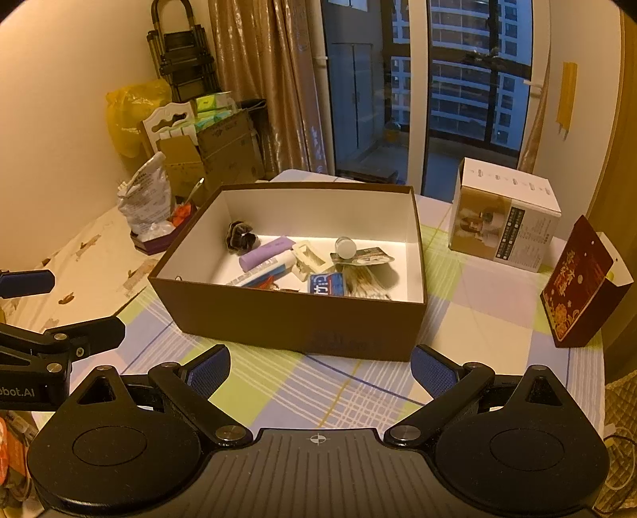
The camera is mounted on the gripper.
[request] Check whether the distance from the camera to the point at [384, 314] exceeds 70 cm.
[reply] No
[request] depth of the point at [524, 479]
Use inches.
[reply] ~1.4 in
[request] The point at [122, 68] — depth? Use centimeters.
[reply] ~104.6 cm
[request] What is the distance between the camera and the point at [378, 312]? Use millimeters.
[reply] ~297 mm
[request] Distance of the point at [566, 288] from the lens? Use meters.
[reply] ~0.314 m
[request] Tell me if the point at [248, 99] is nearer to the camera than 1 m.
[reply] No
